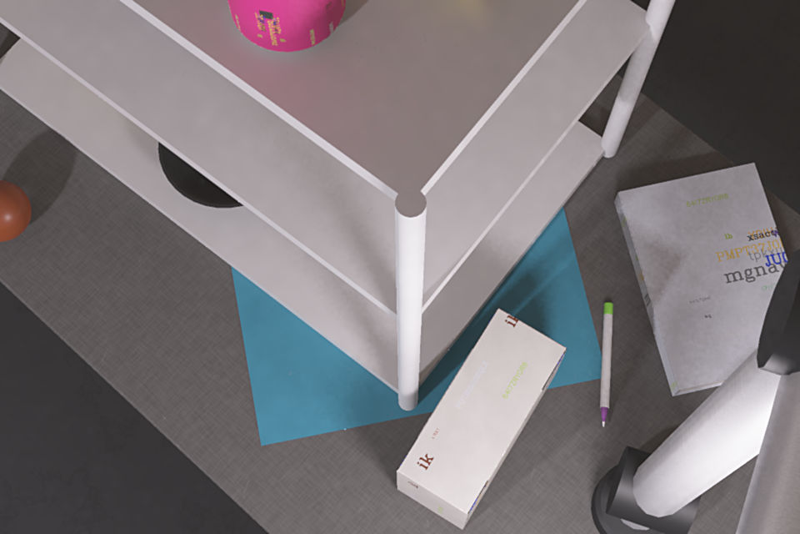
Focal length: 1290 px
- Please tell me whether the box at pixel (479,418) or the spot at pixel (379,35) is farther from the camera. Reply in plain English.
- I think the box at pixel (479,418).
- I'd like the distance from the camera to the book at pixel (703,269). Give it in cm. A rough figure will do. Reply in plain English.
- Around 118 cm.
- Next, the distance between the spot at pixel (379,35) and the box at pixel (479,418). Give it in cm. A rough figure will do. Reply in plain English.
- The distance is about 42 cm.
